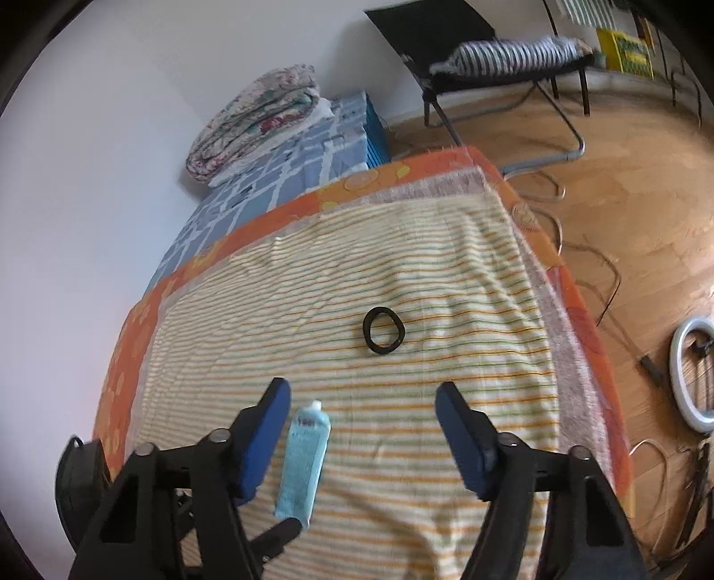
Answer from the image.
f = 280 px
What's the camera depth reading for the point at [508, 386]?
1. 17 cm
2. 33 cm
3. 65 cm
1.
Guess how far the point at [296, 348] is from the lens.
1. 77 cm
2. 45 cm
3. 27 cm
3.
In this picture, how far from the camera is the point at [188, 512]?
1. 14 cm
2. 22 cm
1.
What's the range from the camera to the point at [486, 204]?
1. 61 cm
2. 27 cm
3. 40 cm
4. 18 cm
2.
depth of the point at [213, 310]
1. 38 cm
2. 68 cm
1.
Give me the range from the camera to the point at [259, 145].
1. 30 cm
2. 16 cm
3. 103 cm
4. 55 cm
3.
